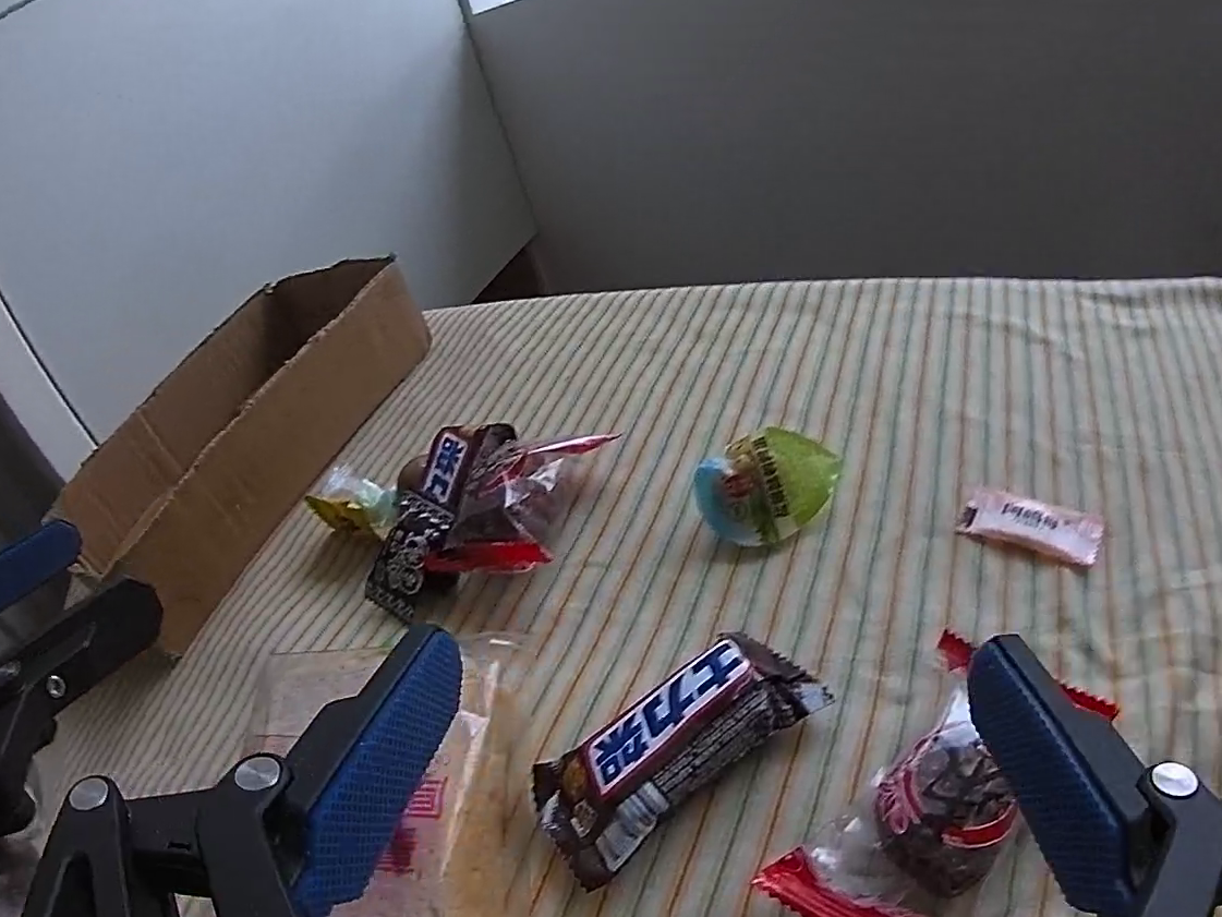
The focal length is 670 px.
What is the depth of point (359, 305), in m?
0.33
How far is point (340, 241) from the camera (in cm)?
55.2
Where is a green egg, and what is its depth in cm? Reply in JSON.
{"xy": [766, 485], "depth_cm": 22.8}
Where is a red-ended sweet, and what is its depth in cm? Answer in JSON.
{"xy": [923, 819], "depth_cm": 12.3}
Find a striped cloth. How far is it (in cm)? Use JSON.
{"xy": [1195, 438], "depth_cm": 21.2}
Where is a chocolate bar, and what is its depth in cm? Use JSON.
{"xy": [673, 755], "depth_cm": 15.9}
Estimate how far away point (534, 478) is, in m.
0.24
